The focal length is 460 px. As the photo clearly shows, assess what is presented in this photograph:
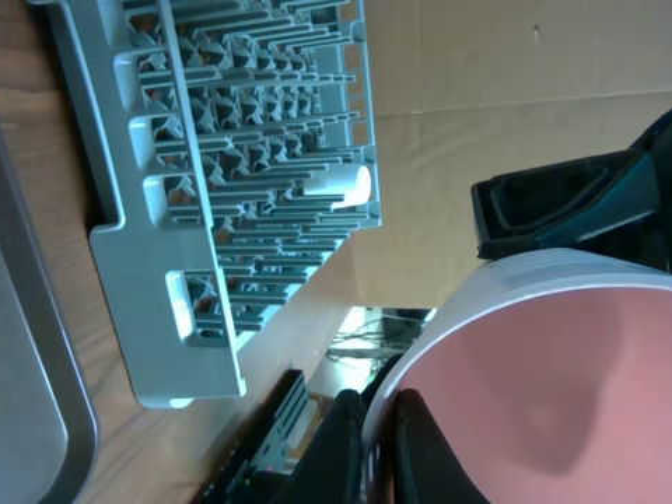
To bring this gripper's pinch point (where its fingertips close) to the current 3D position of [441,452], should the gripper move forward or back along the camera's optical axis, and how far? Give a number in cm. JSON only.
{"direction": "back", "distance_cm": 2.8}

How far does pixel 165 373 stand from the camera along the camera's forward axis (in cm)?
37.8

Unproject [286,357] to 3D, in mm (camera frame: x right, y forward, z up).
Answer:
(-71, 675, -155)

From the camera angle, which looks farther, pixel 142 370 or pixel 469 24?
pixel 469 24

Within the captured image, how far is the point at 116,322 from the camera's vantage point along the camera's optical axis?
0.373 metres

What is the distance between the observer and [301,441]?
2.161ft

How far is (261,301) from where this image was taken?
47.2cm

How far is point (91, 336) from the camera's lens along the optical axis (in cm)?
35.6

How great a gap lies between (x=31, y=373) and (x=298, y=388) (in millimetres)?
398

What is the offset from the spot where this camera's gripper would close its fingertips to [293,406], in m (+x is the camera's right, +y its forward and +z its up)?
(-0.064, 0.542, -0.181)

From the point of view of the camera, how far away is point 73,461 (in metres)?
0.335

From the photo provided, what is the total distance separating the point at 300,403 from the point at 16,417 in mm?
410

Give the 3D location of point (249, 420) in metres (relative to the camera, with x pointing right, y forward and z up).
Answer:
(-0.106, 0.575, -0.211)

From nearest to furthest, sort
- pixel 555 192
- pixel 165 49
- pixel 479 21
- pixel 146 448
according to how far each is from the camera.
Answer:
pixel 555 192, pixel 165 49, pixel 146 448, pixel 479 21

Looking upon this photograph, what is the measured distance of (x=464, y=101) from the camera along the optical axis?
2.607ft

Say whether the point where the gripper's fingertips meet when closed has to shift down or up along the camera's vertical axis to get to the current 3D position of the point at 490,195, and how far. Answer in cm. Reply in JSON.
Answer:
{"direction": "up", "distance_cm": 5.4}

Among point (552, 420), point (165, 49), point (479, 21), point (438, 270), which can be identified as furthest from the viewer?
point (438, 270)

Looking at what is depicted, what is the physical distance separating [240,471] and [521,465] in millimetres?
450

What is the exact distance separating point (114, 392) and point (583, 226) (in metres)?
0.369

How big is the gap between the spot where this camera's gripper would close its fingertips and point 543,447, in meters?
0.070

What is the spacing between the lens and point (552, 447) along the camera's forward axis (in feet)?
0.425

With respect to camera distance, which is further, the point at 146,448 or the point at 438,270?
the point at 438,270

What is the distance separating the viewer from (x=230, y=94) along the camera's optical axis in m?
0.490

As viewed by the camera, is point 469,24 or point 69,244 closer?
point 69,244

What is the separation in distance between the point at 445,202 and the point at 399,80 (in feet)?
0.792

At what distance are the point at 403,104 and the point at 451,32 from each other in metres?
0.143

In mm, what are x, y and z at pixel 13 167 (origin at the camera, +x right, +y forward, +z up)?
(-197, 292, 52)
